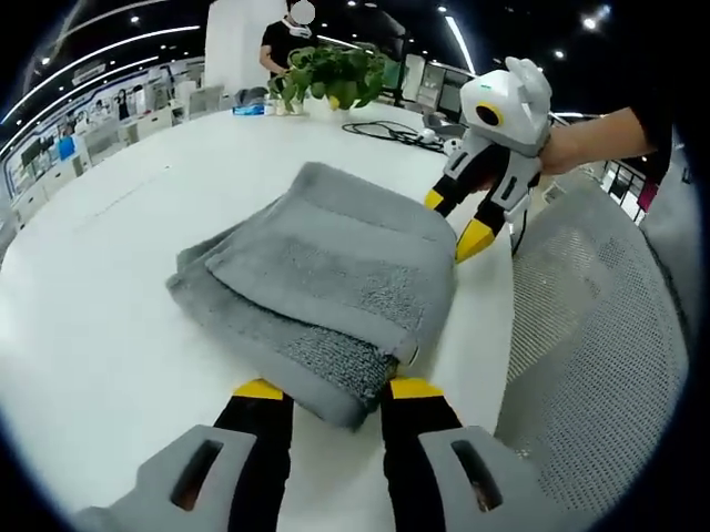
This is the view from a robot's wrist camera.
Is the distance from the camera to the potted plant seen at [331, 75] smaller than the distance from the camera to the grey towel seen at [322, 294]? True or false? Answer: false
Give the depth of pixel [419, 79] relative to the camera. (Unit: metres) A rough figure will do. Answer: Its depth is about 4.55 m.
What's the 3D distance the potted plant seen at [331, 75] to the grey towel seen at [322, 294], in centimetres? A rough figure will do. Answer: Around 68 cm, point to point.
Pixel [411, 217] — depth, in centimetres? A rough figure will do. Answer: Pixel [411, 217] sits about 20 cm away.
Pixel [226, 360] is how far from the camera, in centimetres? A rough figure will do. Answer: Somewhere near 13 cm.
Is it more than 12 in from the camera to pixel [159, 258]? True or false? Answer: false
